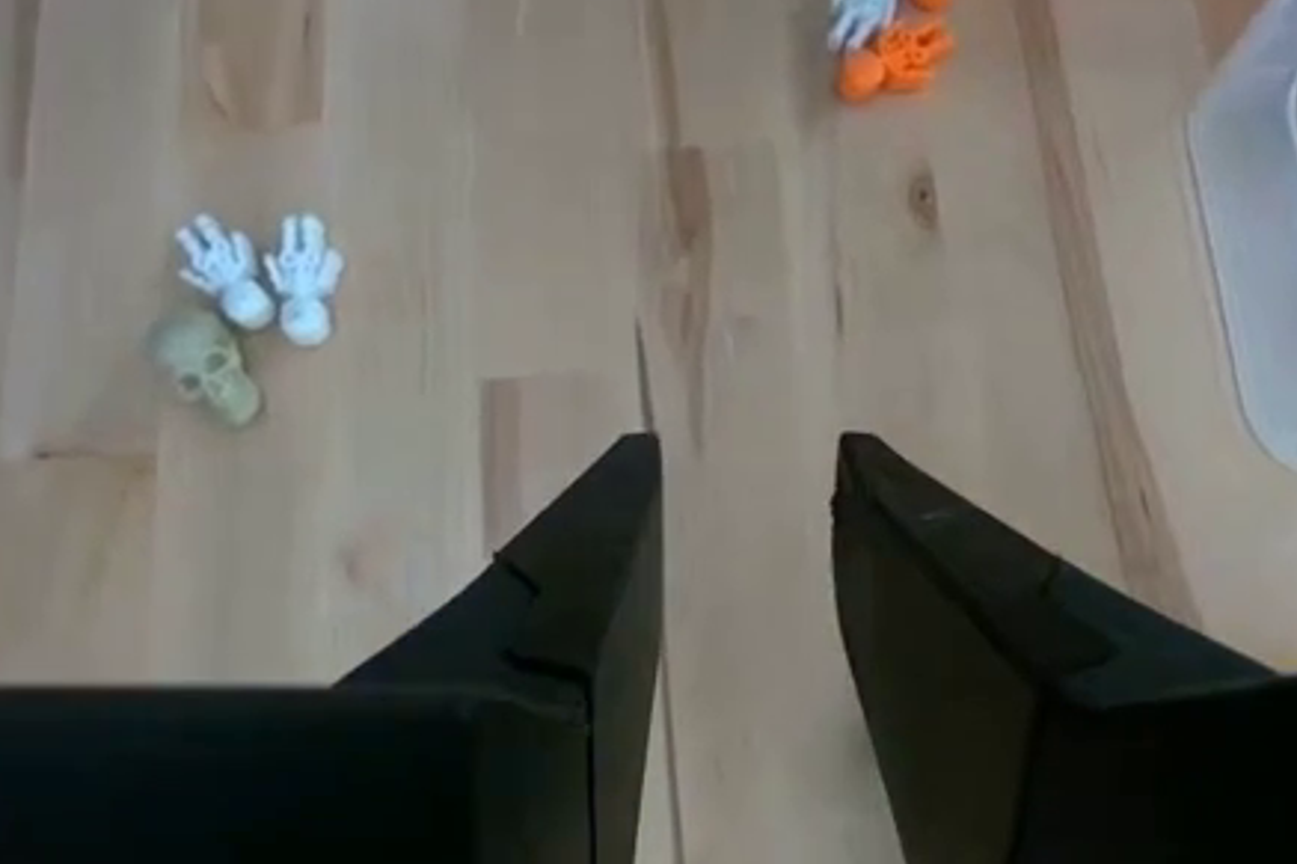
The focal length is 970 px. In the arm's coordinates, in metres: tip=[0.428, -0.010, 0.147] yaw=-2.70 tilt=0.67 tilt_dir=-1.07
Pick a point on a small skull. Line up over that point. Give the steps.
Small skull: at (194, 351)
Going straight down, the gripper lands at: (741, 572)
Error right in the picture ≈ -0.141 m
Error up in the picture ≈ 0.053 m
Picture right, in the arm's axes = (cos(yaw), sin(yaw)) = (cos(-2.70), sin(-2.70)) = (-0.904, -0.427)
Picture up, in the arm's axes = (-sin(yaw), cos(yaw)) = (0.427, -0.904)
Move = error right × picture right + error up × picture up = -0.141 × (-0.904, -0.427) + 0.053 × (0.427, -0.904) = (0.150, 0.012) m
Target = tip + move = (0.428, -0.010) + (0.150, 0.012) = (0.578, 0.002) m
Distance to move = √(0.150² + 0.012²) = 0.150 m
Already lined up (within 0.02 m)? 0.150 ≥ 0.02, so no
